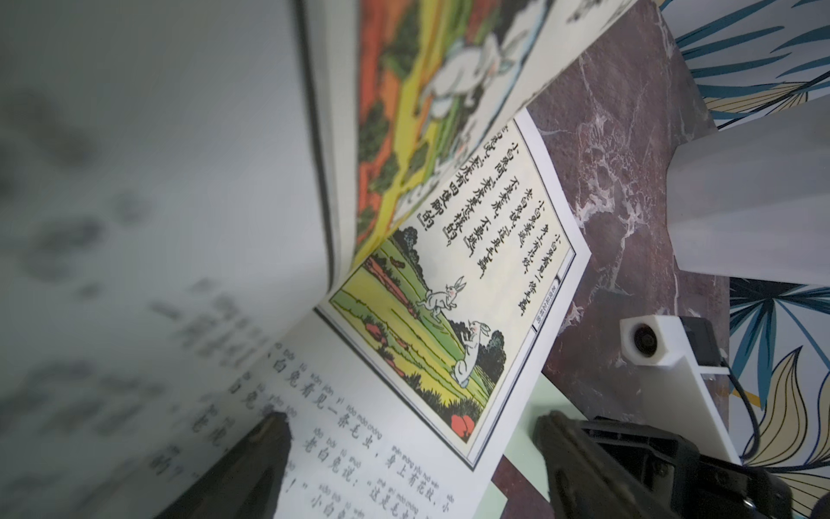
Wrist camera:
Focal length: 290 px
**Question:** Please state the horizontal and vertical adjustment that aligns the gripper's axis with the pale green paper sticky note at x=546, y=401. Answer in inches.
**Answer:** right: 3.6; down: 3.3

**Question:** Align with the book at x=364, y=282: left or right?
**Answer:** left

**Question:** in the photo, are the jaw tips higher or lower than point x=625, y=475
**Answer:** higher

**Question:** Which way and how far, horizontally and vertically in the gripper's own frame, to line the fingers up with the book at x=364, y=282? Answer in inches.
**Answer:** left: 0.8; up: 0.9

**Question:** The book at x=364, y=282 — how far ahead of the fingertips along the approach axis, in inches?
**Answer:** 1.7

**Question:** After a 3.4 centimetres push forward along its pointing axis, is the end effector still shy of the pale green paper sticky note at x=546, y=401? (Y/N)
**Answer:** Y

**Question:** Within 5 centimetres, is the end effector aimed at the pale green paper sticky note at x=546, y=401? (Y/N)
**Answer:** N

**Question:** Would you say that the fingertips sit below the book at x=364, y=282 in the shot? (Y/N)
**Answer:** Y

